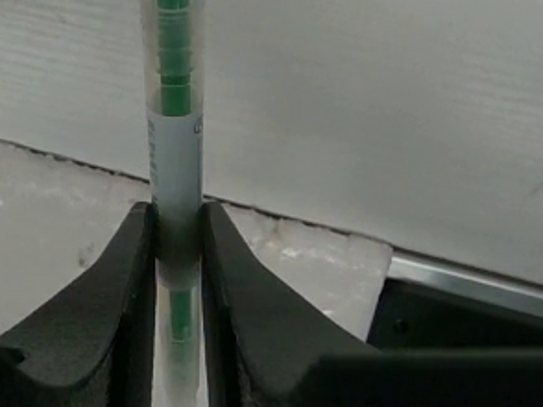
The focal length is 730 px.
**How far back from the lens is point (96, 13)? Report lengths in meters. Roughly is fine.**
Approximately 0.28 meters.

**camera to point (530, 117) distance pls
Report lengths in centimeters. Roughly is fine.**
It's 28 centimeters away.

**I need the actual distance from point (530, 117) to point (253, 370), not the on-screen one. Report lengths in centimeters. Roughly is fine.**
24 centimeters

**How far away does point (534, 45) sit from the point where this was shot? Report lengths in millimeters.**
Its depth is about 271 millimeters.

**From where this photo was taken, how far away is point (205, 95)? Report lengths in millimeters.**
It's about 287 millimeters away.

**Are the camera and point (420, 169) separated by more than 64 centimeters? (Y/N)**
N

